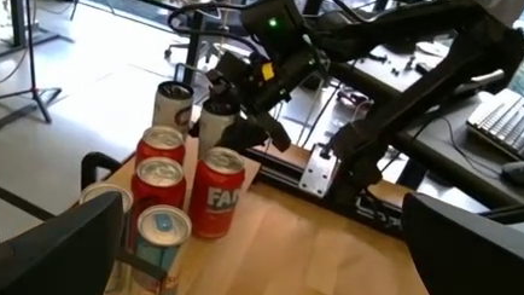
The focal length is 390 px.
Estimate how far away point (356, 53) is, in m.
0.540
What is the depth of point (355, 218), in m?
0.715
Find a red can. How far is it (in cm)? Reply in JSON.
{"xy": [219, 175], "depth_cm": 48.9}
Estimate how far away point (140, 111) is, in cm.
253.2
